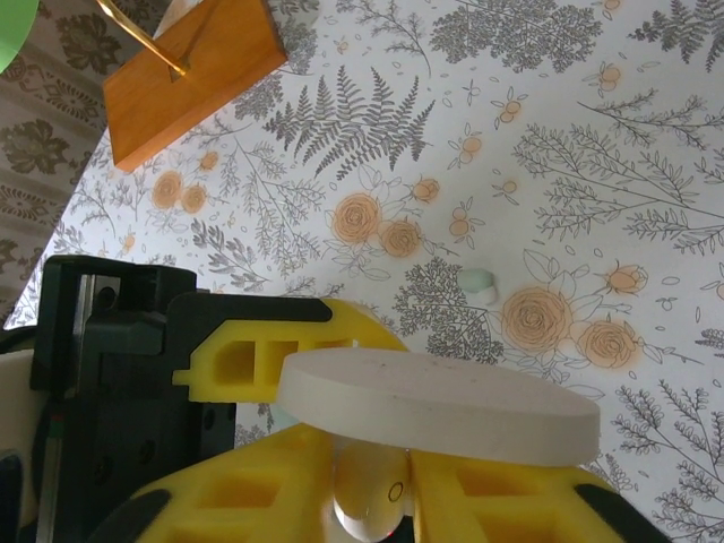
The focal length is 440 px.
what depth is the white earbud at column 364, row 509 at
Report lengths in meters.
0.088m
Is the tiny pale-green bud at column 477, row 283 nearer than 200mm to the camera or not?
no
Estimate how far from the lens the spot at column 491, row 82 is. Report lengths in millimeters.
316mm
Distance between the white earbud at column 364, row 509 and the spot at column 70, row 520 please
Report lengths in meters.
0.071m
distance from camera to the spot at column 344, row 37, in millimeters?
382mm
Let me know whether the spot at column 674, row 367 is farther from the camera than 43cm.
no
